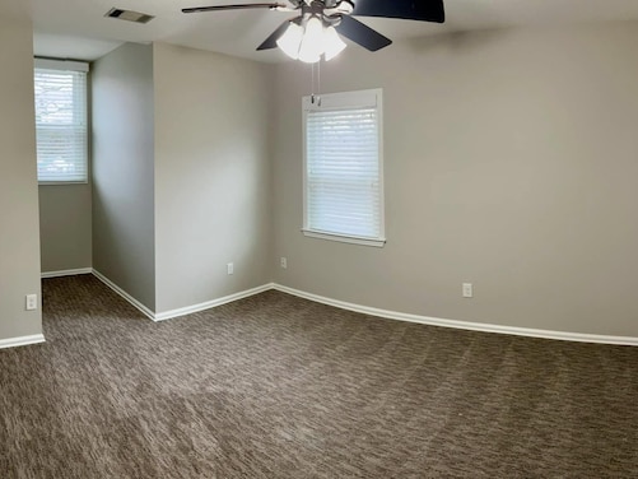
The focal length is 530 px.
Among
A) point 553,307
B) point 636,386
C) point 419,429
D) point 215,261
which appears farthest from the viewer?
point 215,261

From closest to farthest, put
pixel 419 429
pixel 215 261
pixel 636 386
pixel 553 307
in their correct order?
1. pixel 419 429
2. pixel 636 386
3. pixel 553 307
4. pixel 215 261

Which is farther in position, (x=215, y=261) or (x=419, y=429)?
(x=215, y=261)

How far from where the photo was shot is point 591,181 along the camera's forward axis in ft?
13.1

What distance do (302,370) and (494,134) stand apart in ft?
7.72

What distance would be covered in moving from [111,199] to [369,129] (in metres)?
2.79

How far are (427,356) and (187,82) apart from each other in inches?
120

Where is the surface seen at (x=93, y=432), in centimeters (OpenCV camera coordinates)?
(-119, 102, 275)

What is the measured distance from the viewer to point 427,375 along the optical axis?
3581 millimetres

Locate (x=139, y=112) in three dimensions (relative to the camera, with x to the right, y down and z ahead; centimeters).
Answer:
(-162, -114, 469)

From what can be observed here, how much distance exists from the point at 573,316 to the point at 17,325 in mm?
4259

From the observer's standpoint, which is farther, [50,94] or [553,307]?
[50,94]

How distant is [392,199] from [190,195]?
1825 mm

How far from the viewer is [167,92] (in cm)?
448

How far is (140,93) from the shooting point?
463 centimetres

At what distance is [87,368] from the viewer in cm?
356

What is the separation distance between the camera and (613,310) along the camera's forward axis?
408cm

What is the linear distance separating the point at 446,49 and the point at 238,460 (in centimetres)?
346

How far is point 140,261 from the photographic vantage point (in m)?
4.86

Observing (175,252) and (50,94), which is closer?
(175,252)

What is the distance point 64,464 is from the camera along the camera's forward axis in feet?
8.07

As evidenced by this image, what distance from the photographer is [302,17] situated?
2.65 m

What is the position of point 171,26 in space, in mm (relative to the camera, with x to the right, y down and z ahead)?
(-1092, -1575, 3861)
